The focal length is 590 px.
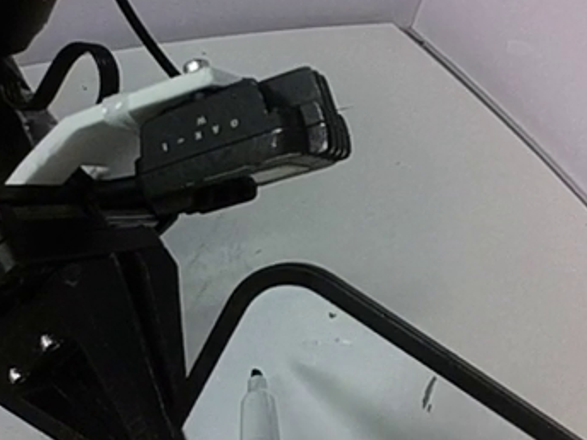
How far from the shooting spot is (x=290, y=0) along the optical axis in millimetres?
642

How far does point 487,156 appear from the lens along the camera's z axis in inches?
22.28

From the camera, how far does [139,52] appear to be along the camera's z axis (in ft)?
1.840

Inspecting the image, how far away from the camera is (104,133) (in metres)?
0.149

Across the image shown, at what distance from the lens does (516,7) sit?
62.0 cm

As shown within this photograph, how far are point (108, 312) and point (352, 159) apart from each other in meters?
0.378

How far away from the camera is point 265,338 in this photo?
0.142m

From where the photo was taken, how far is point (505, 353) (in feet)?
1.300

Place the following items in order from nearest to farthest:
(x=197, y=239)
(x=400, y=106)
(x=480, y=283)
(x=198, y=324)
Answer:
1. (x=198, y=324)
2. (x=197, y=239)
3. (x=480, y=283)
4. (x=400, y=106)

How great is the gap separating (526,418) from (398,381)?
0.105ft

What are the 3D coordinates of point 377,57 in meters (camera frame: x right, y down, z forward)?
(0.098, -0.188, 0.657)

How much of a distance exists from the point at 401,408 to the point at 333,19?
63.4cm

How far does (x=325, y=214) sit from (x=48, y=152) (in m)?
0.319

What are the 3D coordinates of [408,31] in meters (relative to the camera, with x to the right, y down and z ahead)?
(0.158, -0.257, 0.766)

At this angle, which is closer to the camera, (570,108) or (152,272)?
(152,272)

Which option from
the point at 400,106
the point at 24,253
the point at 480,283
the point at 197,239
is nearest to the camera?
the point at 24,253

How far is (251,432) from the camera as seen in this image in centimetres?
10.8

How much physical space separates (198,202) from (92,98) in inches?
15.62

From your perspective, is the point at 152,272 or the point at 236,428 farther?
the point at 152,272

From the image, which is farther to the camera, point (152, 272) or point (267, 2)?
point (267, 2)

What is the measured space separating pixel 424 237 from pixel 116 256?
13.25 inches

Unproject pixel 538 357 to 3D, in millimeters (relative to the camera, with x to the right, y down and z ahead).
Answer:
(182, 99, 401)

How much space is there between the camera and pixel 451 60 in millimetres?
729
